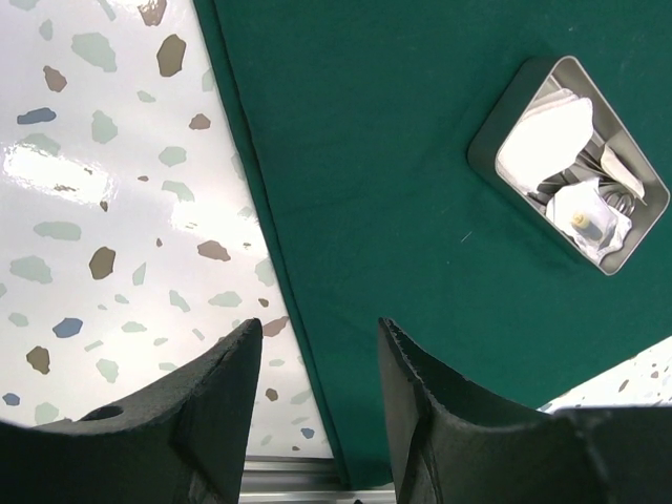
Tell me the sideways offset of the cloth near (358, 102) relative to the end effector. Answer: right by 0.019m
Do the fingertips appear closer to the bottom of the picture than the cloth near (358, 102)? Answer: yes
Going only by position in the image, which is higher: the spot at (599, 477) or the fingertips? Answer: the fingertips
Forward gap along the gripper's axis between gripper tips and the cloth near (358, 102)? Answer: 0.152m
